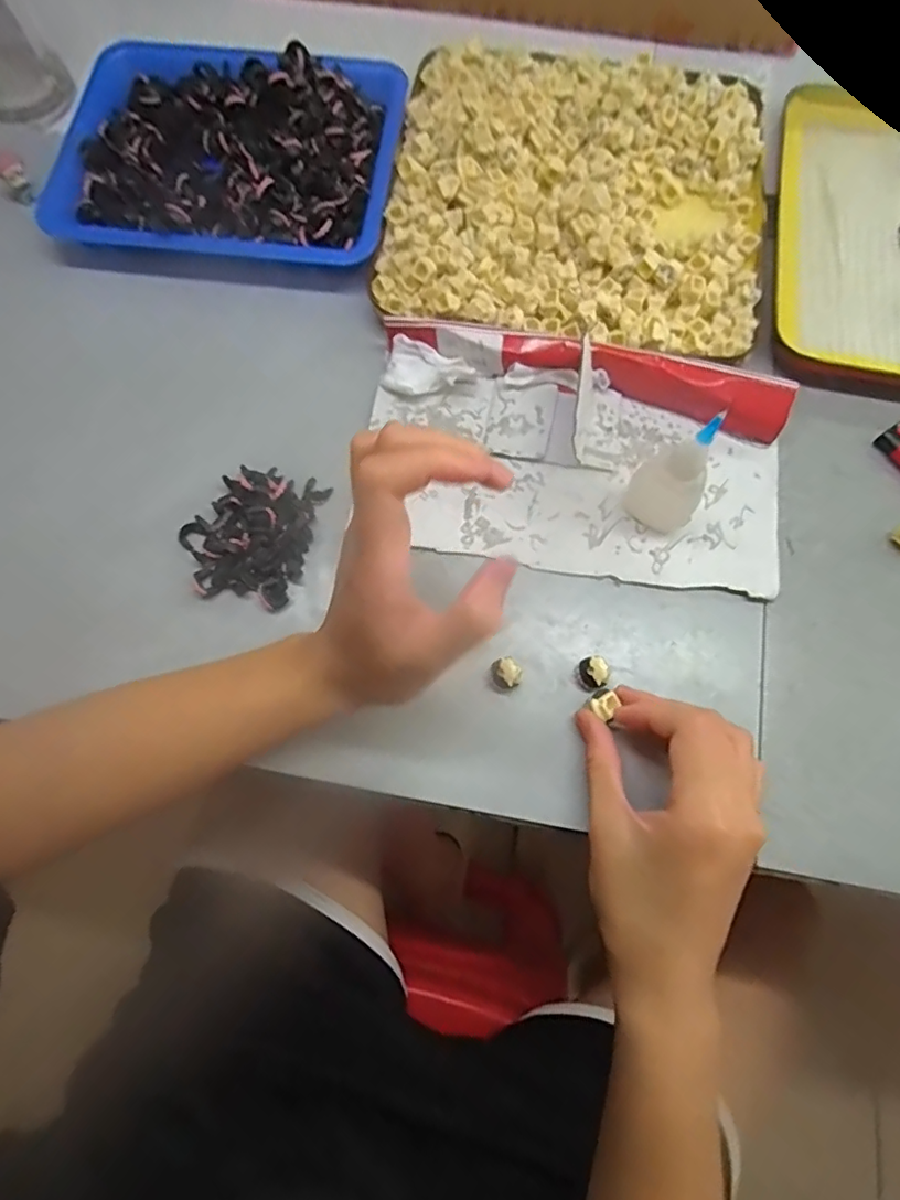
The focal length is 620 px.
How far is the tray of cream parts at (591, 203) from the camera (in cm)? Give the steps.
Edges: (385, 208), (762, 208)
Physical size ≈ 23.9 cm
Size in pixels = 762 - 385 = 377 px
Depth = focal length × physical size / size in pixels = 620 × 23.9 / 377 = 39.3 cm
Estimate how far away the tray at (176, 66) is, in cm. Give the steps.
Edges: (63, 138), (392, 171)
Physical size ≈ 22.1 cm
Size in pixels = √((392 - 63)² + (171 - 138)²) = 331 px
Depth = focal length × physical size / size in pixels = 620 × 22.1 / 331 = 41.4 cm
